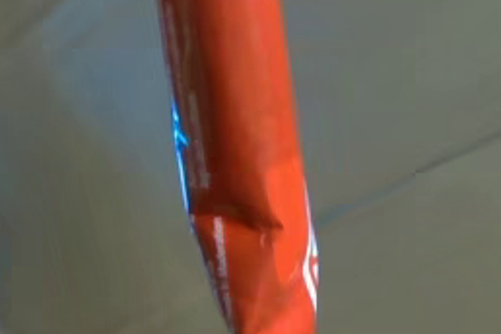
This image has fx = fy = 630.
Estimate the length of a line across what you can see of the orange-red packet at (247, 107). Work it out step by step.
Physical size ≈ 1.4 cm
Edges: (175, 117), (294, 101)
Size in the image = sqrt((294 - 175)^2 + (117 - 101)^2) = 120 px
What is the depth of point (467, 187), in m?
0.256
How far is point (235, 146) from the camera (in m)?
0.070
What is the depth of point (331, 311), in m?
0.297
